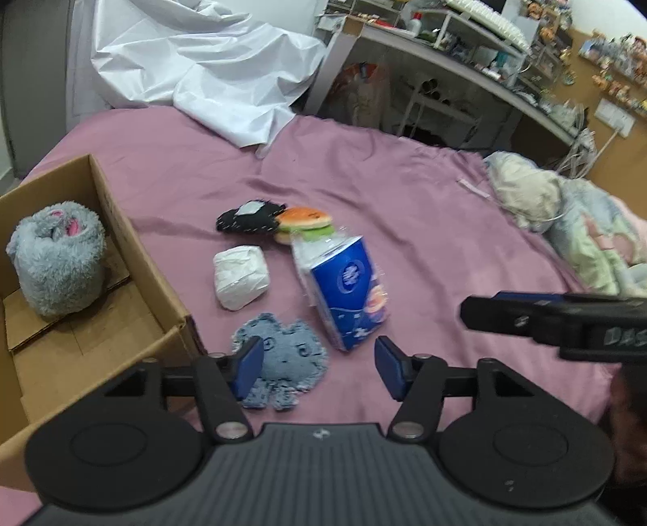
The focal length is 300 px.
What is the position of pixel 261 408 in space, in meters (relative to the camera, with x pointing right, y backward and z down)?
(-0.038, -0.176, 0.088)

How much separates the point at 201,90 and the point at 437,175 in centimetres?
49.1

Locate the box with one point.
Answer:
(133, 259)

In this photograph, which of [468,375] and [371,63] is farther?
[371,63]

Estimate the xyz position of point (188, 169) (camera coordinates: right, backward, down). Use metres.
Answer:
(-0.167, -0.341, -0.127)

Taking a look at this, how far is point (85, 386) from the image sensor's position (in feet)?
0.502

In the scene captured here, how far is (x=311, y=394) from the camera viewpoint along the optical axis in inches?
7.53

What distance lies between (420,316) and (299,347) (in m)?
0.121

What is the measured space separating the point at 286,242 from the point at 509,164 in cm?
54.1

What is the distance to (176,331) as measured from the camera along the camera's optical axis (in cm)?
11.4

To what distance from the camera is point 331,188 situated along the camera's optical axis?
37.0cm

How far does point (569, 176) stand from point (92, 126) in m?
1.255

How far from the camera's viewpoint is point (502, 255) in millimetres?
381

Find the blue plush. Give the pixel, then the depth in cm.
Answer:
(283, 364), 18.7 cm

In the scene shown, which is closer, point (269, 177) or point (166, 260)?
point (166, 260)

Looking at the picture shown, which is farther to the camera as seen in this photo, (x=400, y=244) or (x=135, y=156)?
(x=135, y=156)

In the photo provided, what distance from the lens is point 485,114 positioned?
1019mm

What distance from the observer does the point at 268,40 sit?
0.531 meters

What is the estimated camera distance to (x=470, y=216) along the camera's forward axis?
0.440 m
